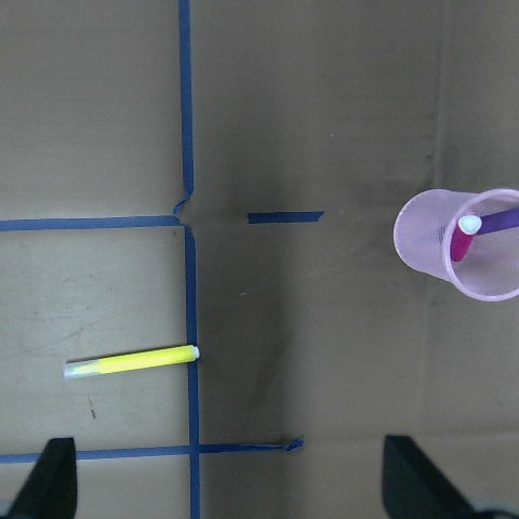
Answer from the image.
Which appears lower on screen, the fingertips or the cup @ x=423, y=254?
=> the fingertips
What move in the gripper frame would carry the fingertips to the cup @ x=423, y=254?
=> 189 millimeters right / 34 millimeters up / 281 millimeters forward
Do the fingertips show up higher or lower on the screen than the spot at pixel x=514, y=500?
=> higher
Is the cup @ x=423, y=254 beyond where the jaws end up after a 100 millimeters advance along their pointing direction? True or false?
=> true
